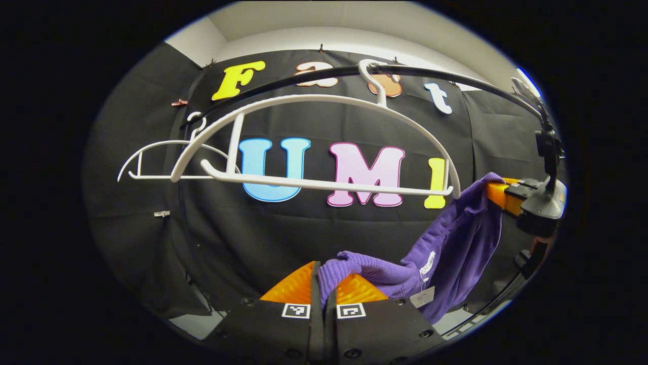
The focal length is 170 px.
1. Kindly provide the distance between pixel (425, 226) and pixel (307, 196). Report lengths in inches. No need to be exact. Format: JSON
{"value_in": 21}
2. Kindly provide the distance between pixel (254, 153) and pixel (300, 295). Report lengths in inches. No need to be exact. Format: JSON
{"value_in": 26}
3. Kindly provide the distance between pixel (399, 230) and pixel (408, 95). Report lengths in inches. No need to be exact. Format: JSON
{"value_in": 30}
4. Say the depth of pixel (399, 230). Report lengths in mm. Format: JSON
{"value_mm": 590}
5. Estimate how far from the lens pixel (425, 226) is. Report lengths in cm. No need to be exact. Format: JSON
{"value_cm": 58}
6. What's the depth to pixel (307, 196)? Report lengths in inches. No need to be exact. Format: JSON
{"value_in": 24}
